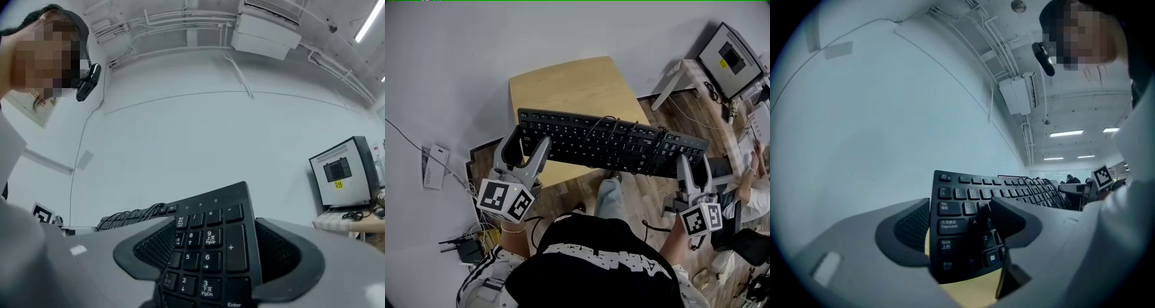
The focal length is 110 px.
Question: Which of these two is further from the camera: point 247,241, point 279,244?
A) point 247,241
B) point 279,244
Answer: A

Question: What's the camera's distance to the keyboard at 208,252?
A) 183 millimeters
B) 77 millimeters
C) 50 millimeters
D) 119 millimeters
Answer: B

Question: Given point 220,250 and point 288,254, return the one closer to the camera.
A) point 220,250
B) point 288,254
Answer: B

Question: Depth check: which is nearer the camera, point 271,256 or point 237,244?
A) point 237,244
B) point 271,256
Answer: B

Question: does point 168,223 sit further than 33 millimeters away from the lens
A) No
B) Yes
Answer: B

